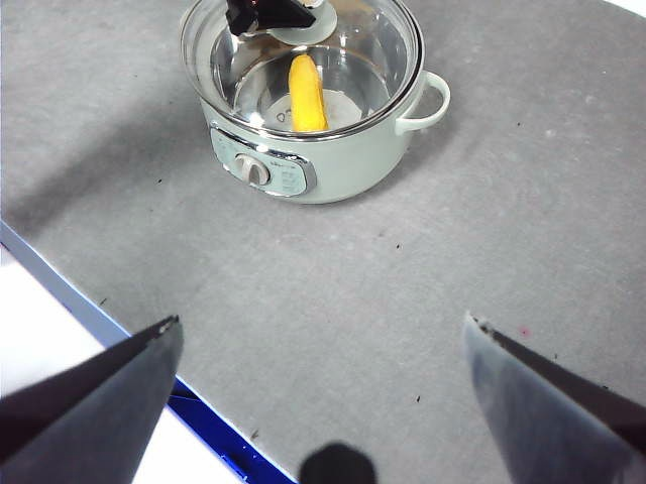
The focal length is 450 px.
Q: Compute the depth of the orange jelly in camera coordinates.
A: There isn't an orange jelly in this view.
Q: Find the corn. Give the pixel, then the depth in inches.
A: (308, 93), 20.3 in
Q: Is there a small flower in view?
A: no
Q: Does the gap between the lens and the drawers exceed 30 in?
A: I can't find the drawers in this picture.
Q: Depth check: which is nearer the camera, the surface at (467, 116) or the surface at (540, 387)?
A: the surface at (540, 387)
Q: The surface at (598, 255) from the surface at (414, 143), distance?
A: ~9.8 in
